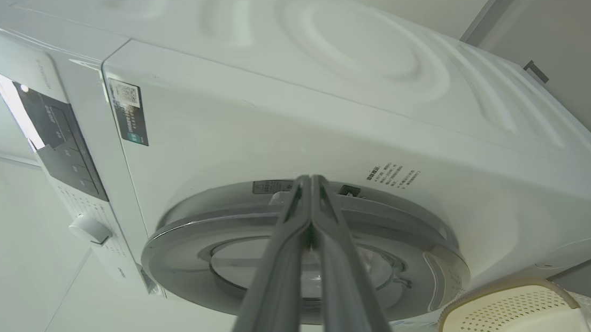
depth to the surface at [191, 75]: 6 inches.
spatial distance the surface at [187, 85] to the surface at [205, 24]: 3 inches.
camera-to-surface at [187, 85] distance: 6 inches.
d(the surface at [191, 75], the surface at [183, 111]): 1 inch.
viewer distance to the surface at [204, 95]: 6 inches.
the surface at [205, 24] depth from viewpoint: 8 inches.
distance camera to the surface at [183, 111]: 7 inches.
